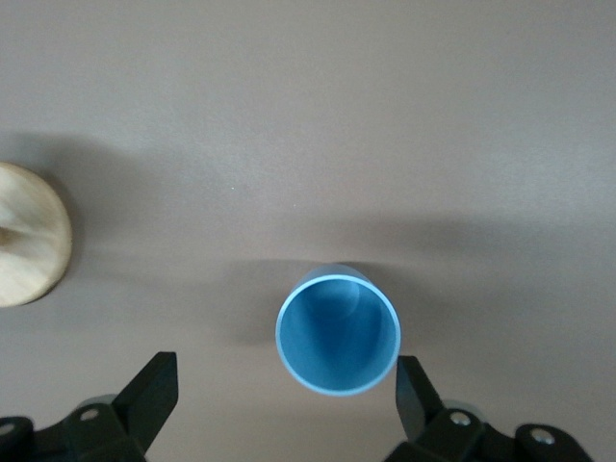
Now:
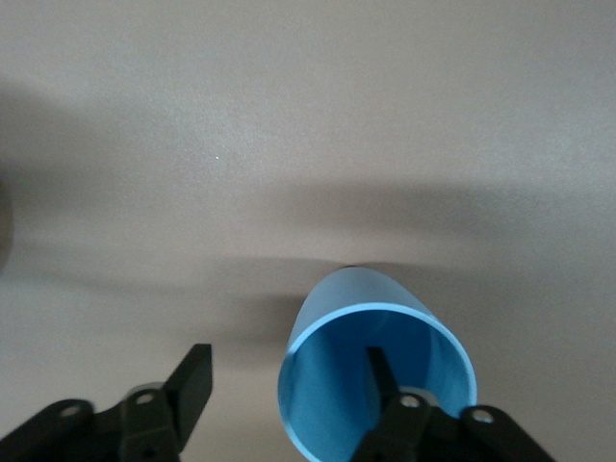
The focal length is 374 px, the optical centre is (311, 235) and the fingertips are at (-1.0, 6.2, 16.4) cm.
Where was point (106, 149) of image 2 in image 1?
[153, 183]
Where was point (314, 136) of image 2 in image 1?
[301, 172]
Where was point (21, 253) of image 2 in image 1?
[90, 259]
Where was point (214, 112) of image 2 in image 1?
[230, 156]
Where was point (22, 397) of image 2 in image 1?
[85, 371]
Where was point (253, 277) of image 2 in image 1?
[260, 275]
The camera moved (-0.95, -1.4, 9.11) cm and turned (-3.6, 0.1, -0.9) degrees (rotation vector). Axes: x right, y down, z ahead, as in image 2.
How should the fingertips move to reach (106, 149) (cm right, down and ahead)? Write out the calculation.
In image 1: (153, 183)
Lens distortion: small
Corrected for the turn = (153, 183) rotated by (3.6, -0.1, 0.9) degrees = (152, 156)
Parallax in x = 152 - 106 = 46 px
Pixels from centre = 152 - 311 = -159 px
Depth = (focal length * move right - pixels from centre * move ahead) / parallax = (374 * (-0.95) - (-159) * 9.11) / 46 = (-355.3 - (-1448.49)) / 46 = 1093.19 / 46 = 23.8 cm
Right of the camera = (x - centre x) * depth / focal length = (106 - 311) * 23.8 / 374 = -13.0 cm
Down from the camera = (y - centre y) * depth / focal length = (149 - 235) * 23.8 / 374 = -5.5 cm
Offset = (right, down, depth) - fingertips = (-13.0, -5.5, 23.8) - (-1.0, 6.2, 16.4) = (-12.0, -11.7, 7.4) cm
Between the fingers? no
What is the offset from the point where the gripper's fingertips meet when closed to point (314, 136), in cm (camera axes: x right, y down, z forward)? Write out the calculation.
In image 1: (301, 172)
Lens distortion: small, but the shift is too small to rely on once the turn is undone
Depth ≈ 23.1 cm
Right of the camera = (x - centre x) * depth / focal length = (314 - 311) * 23.1 / 374 = 0.2 cm
Down from the camera = (y - centre y) * depth / focal length = (136 - 235) * 23.1 / 374 = -6.1 cm
Offset = (right, down, depth) - fingertips = (0.2, -6.1, 23.1) - (-1.0, 6.2, 16.4) = (1.2, -12.3, 6.7) cm
Between the fingers? no
